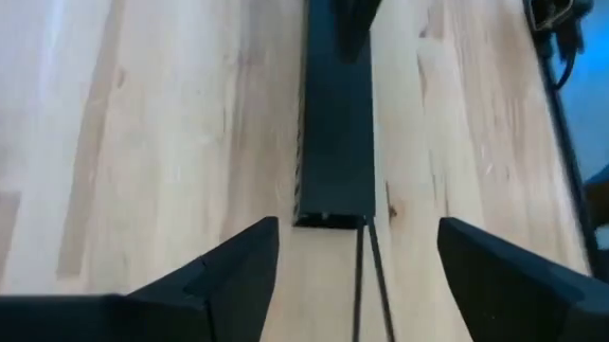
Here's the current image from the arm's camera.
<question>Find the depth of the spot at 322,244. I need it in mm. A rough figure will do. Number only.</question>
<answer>257</answer>
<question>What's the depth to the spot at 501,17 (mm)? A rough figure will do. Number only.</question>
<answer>360</answer>
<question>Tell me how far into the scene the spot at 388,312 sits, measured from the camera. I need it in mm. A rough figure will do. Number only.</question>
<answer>250</answer>
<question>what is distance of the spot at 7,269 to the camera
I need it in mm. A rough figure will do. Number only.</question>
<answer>219</answer>
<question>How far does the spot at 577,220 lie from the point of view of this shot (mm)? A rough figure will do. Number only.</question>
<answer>303</answer>
